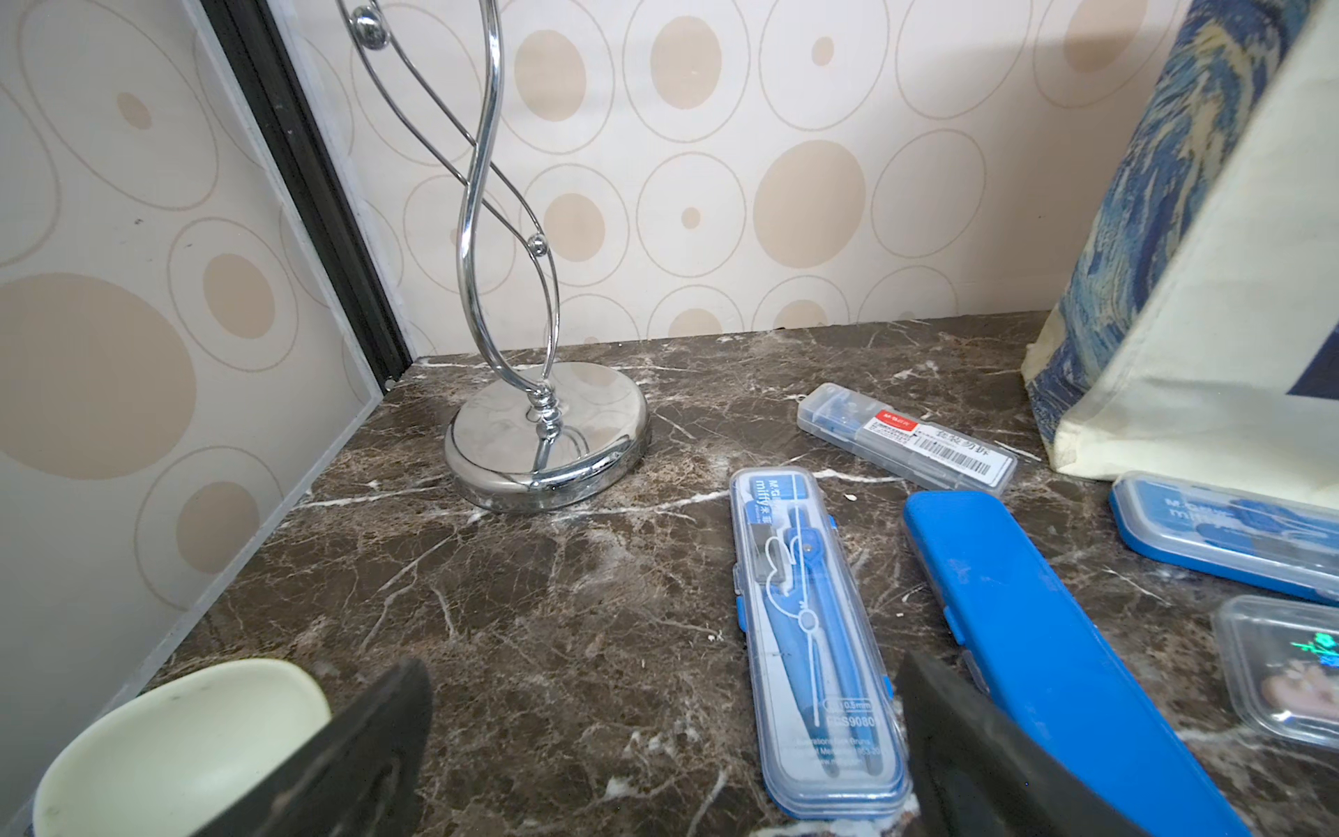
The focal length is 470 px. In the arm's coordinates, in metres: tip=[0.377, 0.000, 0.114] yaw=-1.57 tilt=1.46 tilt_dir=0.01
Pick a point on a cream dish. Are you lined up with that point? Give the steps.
Cream dish: pixel (181, 739)
Where the gripper would land if lowered vertically: below the image
Error right in the image ≈ -0.166 m
Error up in the image ≈ 0.024 m
Image right, in the arm's axes = (cos(yaw), sin(yaw)) = (cos(-1.57), sin(-1.57)) = (0.001, -1.000)
Image up, in the arm's axes = (-sin(yaw), cos(yaw)) = (1.000, 0.001)
Move = error right × image right + error up × image up = -0.166 × (0.001, -1.000) + 0.024 × (1.000, 0.001) = (0.024, 0.166) m
Goal = tip + move = (0.377, 0.000) + (0.024, 0.166) = (0.401, 0.166) m
Distance to move = √(0.024² + 0.166²) = 0.168 m
Lined up (within 0.02 m)? 0.168 ≥ 0.02, so no
